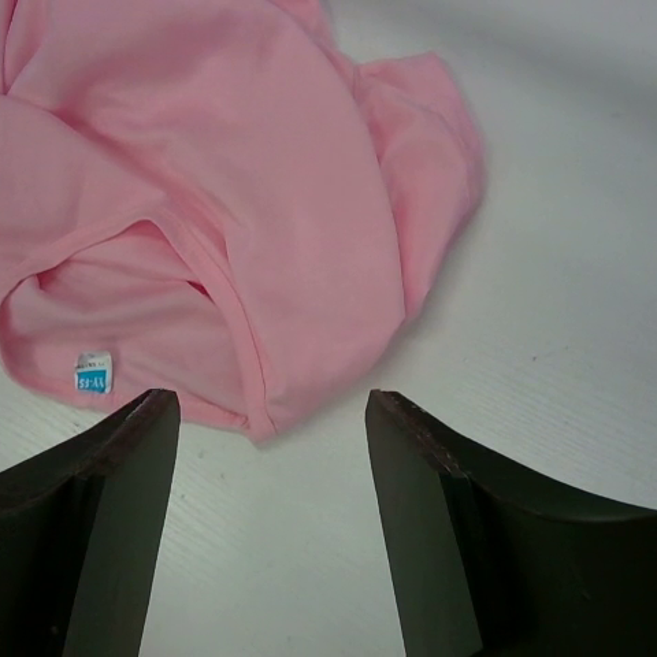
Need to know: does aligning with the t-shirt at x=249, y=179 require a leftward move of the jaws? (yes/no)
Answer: Yes
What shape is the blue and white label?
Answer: roughly rectangular
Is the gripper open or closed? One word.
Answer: open
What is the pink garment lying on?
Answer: a white surface
